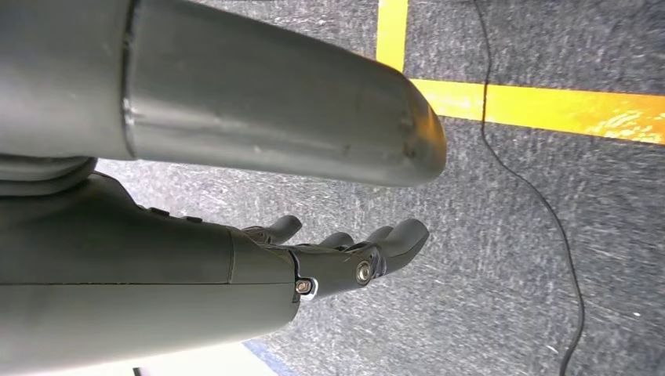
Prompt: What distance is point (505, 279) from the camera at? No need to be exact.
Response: 0.81 metres

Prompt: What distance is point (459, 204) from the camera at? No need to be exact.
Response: 0.84 metres

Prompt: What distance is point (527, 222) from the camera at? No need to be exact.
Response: 0.74 metres

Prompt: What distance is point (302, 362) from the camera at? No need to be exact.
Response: 1.66 metres

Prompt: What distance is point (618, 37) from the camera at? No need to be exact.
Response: 0.55 metres

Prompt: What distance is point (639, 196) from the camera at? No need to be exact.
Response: 0.59 metres

